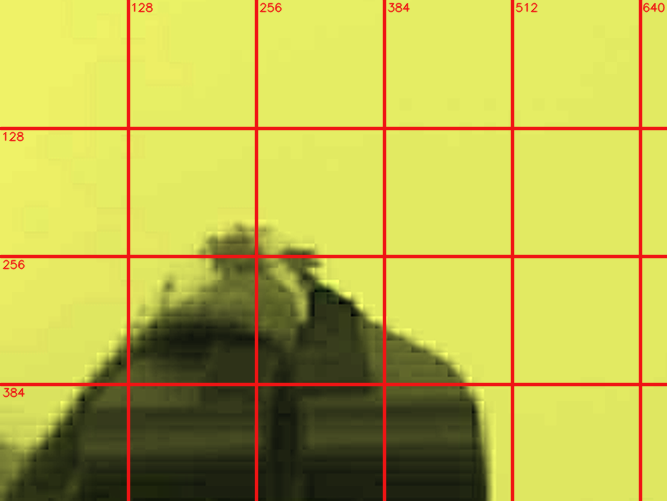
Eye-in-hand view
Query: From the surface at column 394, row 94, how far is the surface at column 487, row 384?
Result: 17.3 centimetres
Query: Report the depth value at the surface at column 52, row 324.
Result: 70.8 centimetres
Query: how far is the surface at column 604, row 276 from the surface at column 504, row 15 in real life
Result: 15.5 centimetres
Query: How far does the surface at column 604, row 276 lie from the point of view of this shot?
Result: 50.5 centimetres
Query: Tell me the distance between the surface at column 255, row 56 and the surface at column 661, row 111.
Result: 24.2 centimetres
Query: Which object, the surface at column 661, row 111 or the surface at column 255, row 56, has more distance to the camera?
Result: the surface at column 255, row 56
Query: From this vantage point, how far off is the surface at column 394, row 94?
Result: 56.2 centimetres
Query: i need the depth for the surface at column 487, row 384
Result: 52.3 centimetres
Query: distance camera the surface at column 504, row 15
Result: 54.1 centimetres
